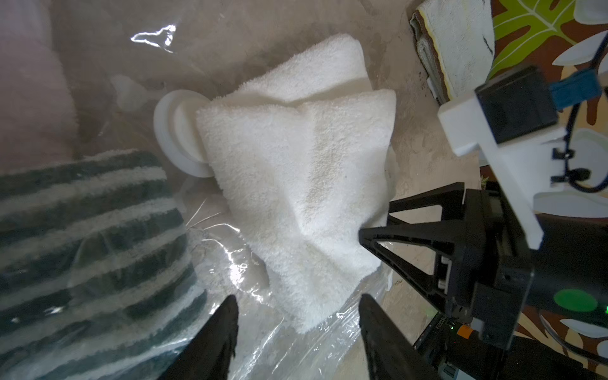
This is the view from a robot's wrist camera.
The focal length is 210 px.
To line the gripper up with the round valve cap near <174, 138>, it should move 3 inches to the left and 2 inches up.
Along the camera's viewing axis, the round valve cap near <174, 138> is 5 inches out.
